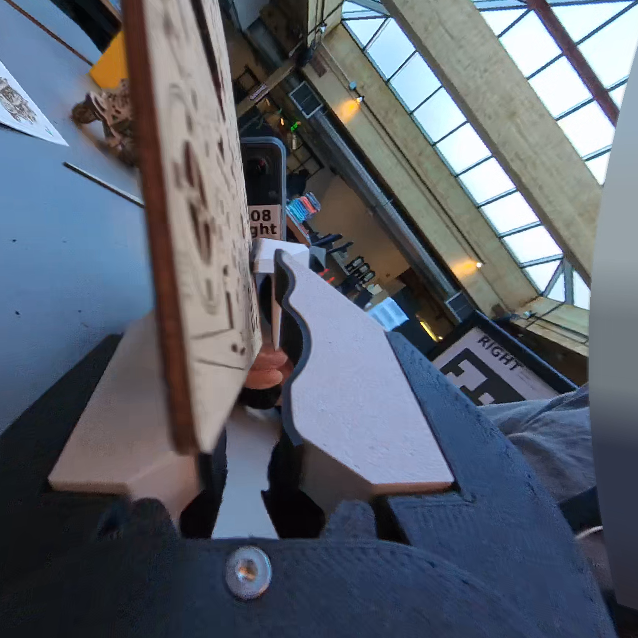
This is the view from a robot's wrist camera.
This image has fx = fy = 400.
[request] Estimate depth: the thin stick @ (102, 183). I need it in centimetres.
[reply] about 31 centimetres
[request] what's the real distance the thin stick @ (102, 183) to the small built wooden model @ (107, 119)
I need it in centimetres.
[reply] about 9 centimetres
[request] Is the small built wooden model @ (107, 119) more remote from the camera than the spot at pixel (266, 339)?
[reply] yep
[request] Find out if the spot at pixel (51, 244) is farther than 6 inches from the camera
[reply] yep
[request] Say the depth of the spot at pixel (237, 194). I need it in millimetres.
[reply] about 117 millimetres
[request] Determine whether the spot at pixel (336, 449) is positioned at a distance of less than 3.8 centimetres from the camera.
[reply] nope
